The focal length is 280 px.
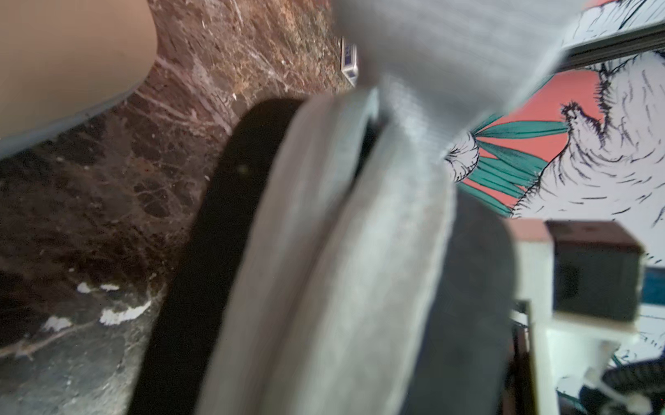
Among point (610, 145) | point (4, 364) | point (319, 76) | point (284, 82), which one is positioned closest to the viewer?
point (4, 364)

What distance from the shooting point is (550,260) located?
11.8 centimetres

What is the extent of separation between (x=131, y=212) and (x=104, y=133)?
3.5 cm

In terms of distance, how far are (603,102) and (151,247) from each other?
0.812 meters

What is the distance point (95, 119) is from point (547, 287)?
7.88 inches

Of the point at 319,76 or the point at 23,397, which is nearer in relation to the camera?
the point at 23,397

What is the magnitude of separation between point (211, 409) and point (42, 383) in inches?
4.10

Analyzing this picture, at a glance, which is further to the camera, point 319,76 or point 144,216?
point 319,76

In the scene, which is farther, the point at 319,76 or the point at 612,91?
the point at 612,91

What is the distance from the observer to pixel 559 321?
12.3 centimetres

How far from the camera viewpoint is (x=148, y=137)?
0.130 metres

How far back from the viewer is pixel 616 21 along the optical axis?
579 mm

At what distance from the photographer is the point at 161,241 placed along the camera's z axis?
132 mm

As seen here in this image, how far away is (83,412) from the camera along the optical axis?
0.100 metres

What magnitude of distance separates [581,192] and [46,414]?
0.765 meters

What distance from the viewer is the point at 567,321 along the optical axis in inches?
4.81

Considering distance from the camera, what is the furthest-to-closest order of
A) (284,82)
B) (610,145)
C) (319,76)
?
(610,145)
(319,76)
(284,82)

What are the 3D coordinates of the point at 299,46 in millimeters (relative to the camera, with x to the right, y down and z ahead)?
(-32, -141, 258)

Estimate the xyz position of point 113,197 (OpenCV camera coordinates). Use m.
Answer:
(-0.098, -0.004, 0.114)

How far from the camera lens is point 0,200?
0.273ft

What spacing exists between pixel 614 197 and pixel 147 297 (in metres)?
0.743

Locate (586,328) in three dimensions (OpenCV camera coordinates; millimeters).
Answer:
(99, 44, 119)

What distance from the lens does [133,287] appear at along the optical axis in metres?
0.119
